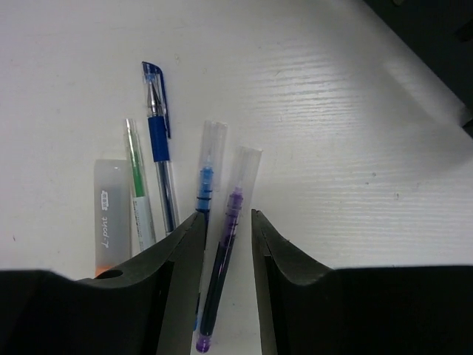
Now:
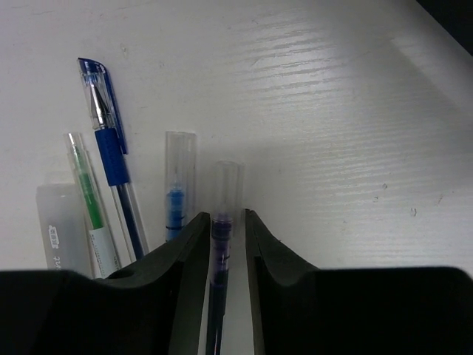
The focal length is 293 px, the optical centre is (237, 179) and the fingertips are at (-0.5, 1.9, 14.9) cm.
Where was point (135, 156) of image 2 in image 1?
[177, 140]
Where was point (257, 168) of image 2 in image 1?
[273, 154]
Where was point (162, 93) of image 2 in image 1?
[204, 92]
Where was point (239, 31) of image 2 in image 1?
[266, 50]
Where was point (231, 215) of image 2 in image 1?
[248, 190]
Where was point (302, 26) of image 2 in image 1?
[315, 49]
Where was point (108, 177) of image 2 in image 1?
[154, 154]
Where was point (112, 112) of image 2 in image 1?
[163, 104]
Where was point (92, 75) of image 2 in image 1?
[151, 75]
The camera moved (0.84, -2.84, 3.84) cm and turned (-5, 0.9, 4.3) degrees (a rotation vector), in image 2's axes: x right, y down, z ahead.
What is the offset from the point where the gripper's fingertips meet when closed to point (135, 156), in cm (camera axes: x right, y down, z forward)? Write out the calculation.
In image 1: (177, 140)
Lens distortion: small
With the camera's turn undone = (177, 140) rotated by (5, -0.9, -4.3) degrees = (167, 118)
Parallax in y = 118 − 156 = -38 px
Pixels from centre = 118 − 179 = -61 px
Depth = (focal length × move down − pixels from centre × move ahead) / parallax = (293 × (-2.84) − (-61) × 3.84) / (-38) = (-832.12 − (-234.24)) / (-38) = -597.88 / (-38) = 15.7 cm
Right of the camera = (x − centre x) × depth / focal length = (135 − 237) × 15.7 / 293 = -5.5 cm
Down from the camera = (y − centre y) × depth / focal length = (156 − 179) × 15.7 / 293 = -1.2 cm
From the fingertips = (right, down, depth) − fingertips = (-5.5, -1.2, 15.7) − (-0.5, 1.9, 14.9) = (-5.0, -3.1, 0.8) cm
Between the fingers? no
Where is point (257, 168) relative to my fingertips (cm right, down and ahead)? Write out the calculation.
In image 1: (273, 154)
Lens distortion: small
With the camera's turn undone = (273, 154) rotated by (5, -0.9, -4.3) degrees = (266, 126)
Parallax in y = 126 − 168 = -42 px
Pixels from centre = 126 − 179 = -53 px
Depth = (focal length × move down − pixels from centre × move ahead) / parallax = (293 × (-2.84) − (-53) × 3.84) / (-42) = (-832.12 − (-203.52)) / (-42) = -628.6 / (-42) = 15.0 cm
Right of the camera = (x − centre x) × depth / focal length = (257 − 237) × 15.0 / 293 = 1.0 cm
Down from the camera = (y − centre y) × depth / focal length = (168 − 179) × 15.0 / 293 = -0.6 cm
From the fingertips = (right, down, depth) − fingertips = (1.0, -0.6, 15.0) − (-0.5, 1.9, 14.9) = (1.5, -2.5, 0.1) cm
Between the fingers? no
